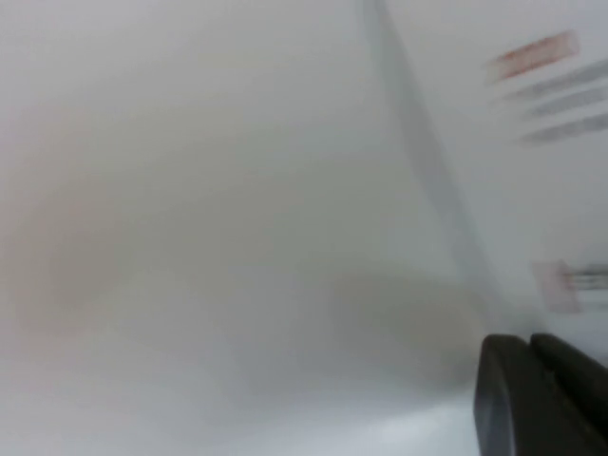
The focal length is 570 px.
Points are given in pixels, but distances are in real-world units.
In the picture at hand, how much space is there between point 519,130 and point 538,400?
0.171 ft

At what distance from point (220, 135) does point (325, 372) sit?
0.053 meters

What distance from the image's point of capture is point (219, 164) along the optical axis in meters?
0.112

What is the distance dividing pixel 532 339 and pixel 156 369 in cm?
7.3

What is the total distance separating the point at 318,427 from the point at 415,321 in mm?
31

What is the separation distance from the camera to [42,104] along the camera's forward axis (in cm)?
10.6

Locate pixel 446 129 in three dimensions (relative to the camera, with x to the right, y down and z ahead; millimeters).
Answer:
(29, -21, 113)

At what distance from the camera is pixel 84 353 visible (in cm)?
11.0

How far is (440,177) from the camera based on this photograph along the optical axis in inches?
4.52

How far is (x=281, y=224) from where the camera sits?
115mm

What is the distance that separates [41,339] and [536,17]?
0.111 meters

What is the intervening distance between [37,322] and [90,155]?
0.033 meters

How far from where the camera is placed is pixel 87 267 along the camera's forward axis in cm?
11.0

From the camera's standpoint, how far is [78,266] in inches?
4.30

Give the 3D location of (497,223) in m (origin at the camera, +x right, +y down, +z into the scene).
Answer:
(0.040, -0.002, 0.116)

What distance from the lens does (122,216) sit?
0.110 m

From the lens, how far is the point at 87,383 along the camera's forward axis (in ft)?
0.363

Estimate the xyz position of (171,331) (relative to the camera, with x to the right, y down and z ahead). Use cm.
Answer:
(-2.5, 1.9, 11.3)
